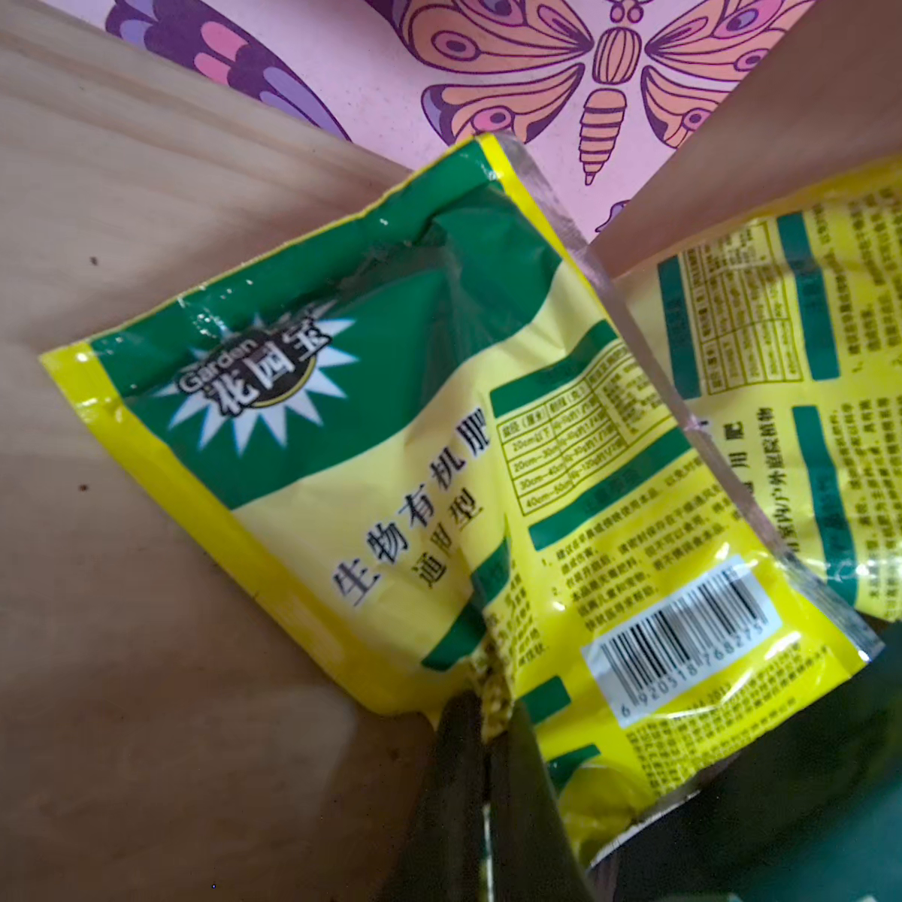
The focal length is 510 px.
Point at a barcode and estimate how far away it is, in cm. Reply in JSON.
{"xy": [694, 634], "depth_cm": 9.1}
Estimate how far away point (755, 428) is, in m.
0.11
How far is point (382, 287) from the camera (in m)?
0.09
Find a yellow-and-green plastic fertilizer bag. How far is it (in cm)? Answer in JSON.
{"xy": [393, 418], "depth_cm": 9.0}
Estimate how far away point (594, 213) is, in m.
0.44
